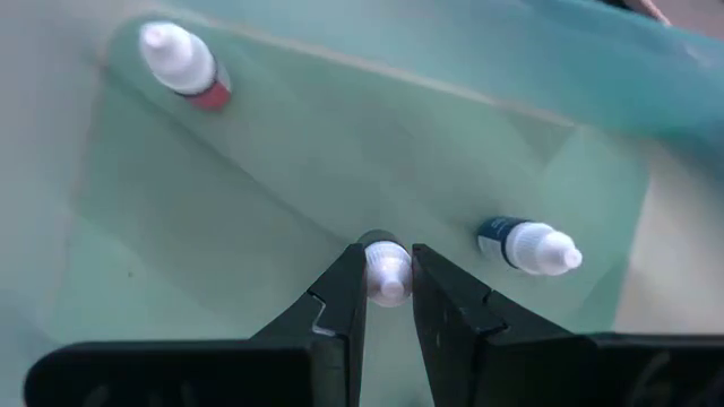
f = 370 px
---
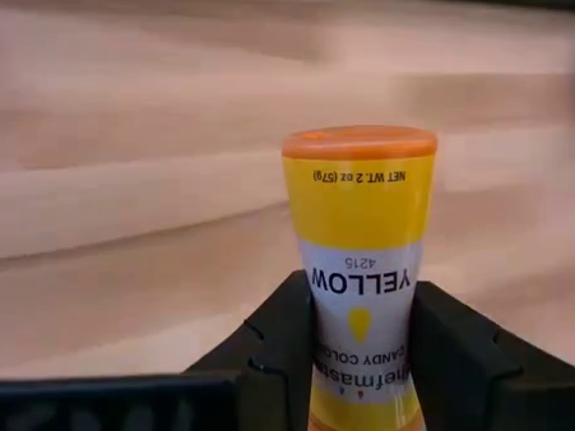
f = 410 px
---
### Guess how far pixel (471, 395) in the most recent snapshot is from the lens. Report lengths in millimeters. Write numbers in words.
sixty-four millimetres

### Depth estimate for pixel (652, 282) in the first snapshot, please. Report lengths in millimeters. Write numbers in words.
one hundred sixty-nine millimetres

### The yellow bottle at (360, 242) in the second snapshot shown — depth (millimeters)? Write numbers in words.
eighty-one millimetres

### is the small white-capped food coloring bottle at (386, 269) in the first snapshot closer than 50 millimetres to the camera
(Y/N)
N

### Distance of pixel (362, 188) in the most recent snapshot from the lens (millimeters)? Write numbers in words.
seventy-eight millimetres

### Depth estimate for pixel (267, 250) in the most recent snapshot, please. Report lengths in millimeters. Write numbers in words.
two hundred forty-two millimetres

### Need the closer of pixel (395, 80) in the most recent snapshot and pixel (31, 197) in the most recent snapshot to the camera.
pixel (31, 197) in the most recent snapshot

